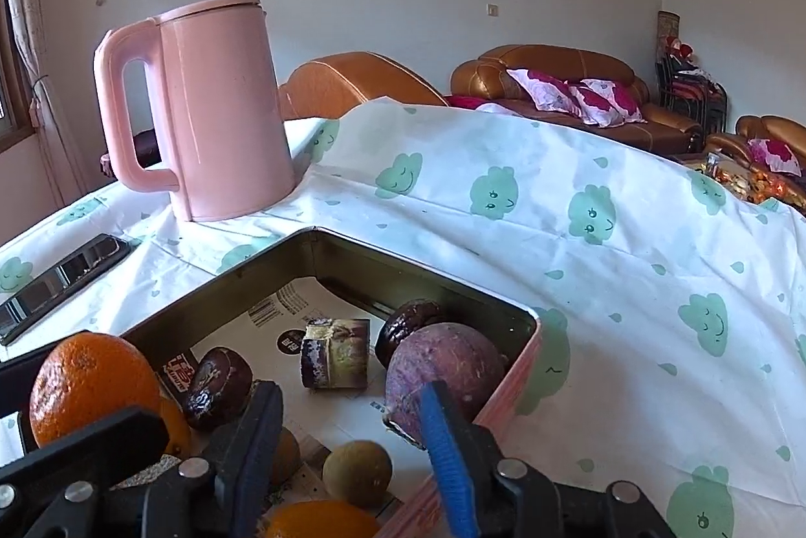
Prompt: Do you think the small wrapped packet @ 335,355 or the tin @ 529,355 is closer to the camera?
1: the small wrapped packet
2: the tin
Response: 2

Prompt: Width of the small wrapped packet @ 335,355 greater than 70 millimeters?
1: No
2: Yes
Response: 1

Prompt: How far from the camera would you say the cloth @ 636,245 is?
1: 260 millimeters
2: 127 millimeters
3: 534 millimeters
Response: 1

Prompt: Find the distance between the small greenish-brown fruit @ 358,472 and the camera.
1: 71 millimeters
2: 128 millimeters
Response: 2

